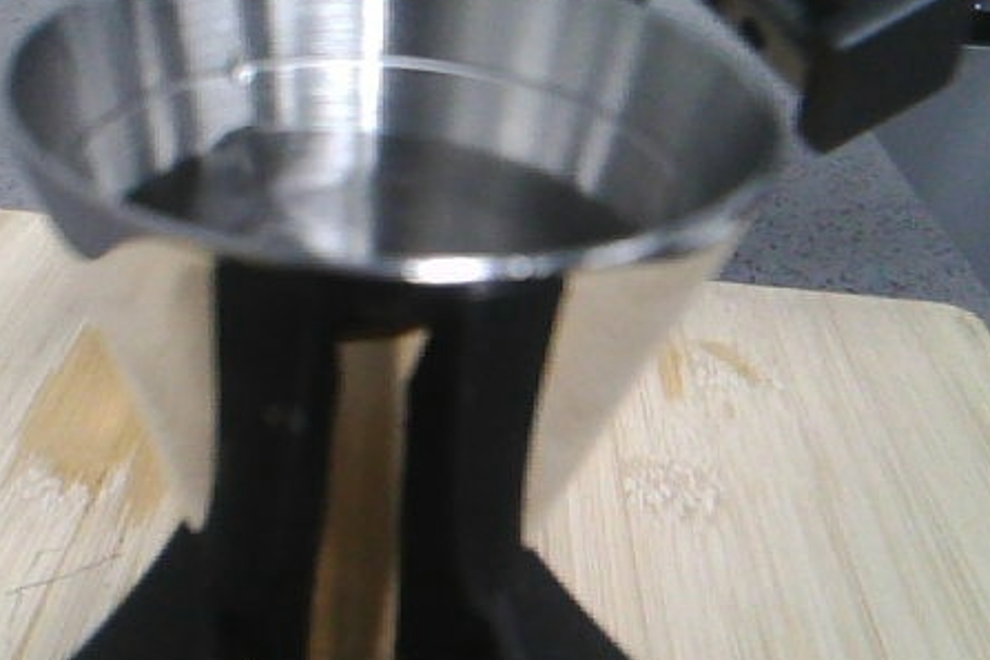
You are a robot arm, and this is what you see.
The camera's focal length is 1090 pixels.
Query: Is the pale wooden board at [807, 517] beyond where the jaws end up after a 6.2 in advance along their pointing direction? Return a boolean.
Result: False
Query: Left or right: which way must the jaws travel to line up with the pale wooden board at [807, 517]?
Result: Right.
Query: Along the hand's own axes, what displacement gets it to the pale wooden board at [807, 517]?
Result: Right 3.6 in, down 2.2 in and forward 3.4 in.
